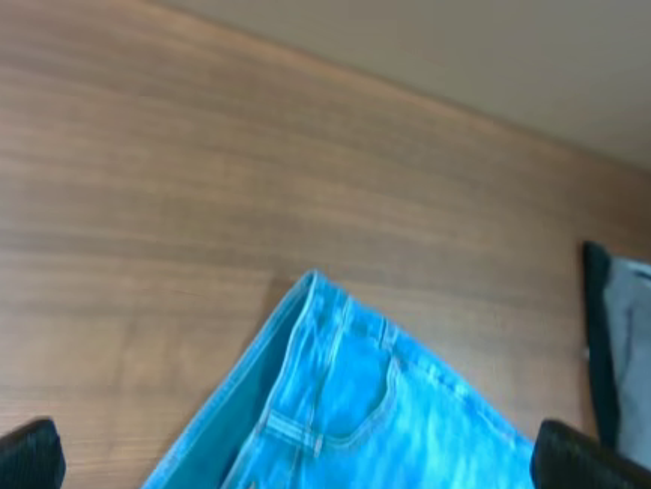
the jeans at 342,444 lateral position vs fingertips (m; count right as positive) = 0.030
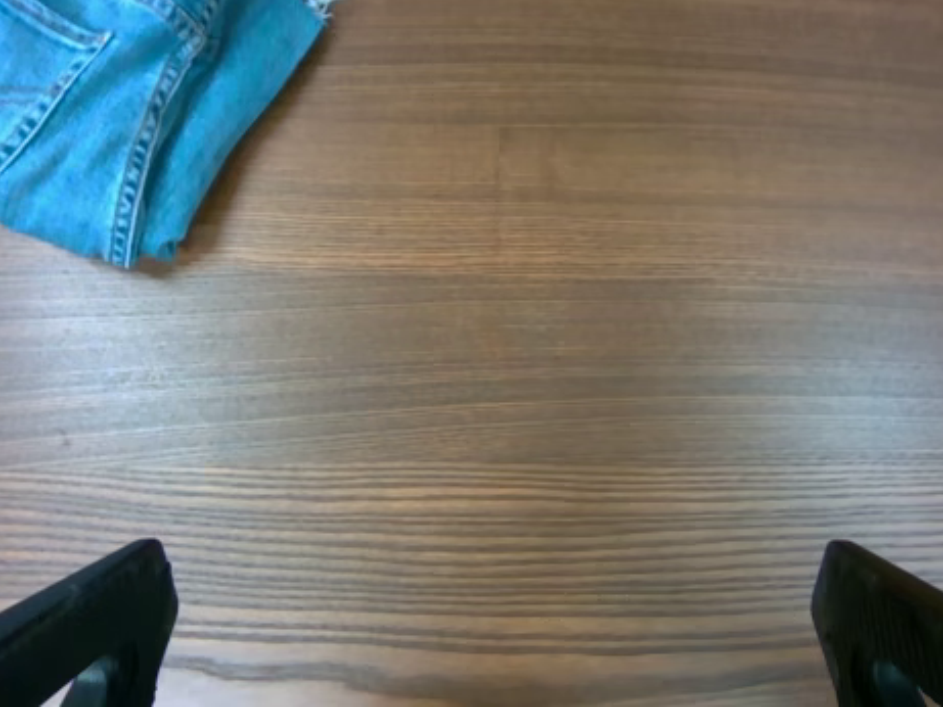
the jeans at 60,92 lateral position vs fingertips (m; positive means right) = -0.228
